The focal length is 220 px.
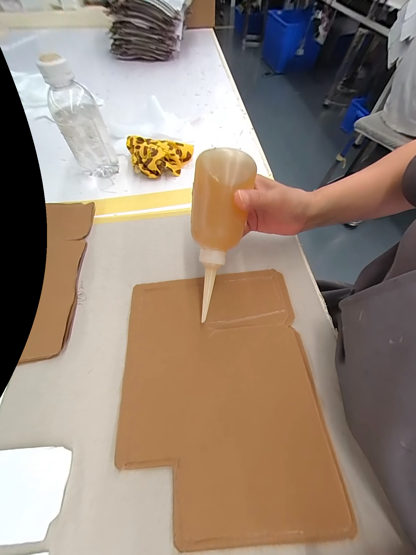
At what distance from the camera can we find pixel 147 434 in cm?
20.7

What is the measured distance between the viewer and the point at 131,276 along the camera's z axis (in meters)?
0.299

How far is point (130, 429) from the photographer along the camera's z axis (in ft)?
0.680

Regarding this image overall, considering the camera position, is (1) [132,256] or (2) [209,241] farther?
(1) [132,256]

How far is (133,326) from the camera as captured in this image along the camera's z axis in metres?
0.264

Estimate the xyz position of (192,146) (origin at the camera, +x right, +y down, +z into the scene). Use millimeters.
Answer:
(-31, -251, 418)

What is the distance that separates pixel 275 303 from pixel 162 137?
0.405m

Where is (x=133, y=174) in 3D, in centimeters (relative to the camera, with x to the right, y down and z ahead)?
(-14.2, -19.8, 41.7)

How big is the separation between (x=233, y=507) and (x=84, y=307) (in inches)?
10.10

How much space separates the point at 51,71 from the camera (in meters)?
0.289

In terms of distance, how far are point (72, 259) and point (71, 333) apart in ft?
0.363

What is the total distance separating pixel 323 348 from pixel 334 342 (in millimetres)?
16

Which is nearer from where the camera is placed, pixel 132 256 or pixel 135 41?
pixel 132 256

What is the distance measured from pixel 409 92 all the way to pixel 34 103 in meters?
1.375

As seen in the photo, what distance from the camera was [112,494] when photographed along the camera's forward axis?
0.190 metres

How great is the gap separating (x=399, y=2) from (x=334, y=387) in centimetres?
241.7

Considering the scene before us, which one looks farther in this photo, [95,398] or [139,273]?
[139,273]

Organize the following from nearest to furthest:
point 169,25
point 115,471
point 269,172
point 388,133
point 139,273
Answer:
point 115,471
point 139,273
point 269,172
point 169,25
point 388,133

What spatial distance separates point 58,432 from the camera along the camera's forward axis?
209 millimetres

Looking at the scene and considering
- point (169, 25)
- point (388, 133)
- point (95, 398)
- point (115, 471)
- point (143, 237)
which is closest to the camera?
point (115, 471)

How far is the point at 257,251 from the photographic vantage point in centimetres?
31.3

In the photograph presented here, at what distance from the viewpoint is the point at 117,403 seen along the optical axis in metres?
0.219

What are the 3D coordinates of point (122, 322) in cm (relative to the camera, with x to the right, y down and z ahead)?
(-10.6, 5.5, 26.8)
